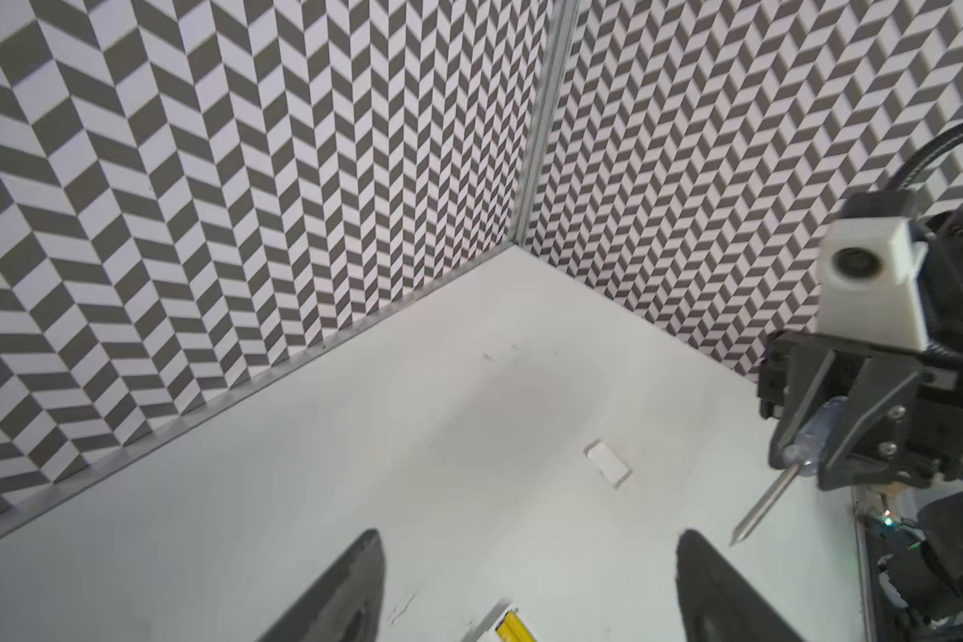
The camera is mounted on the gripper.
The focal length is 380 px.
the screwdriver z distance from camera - 194 millimetres.
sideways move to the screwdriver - Right 140 millimetres.
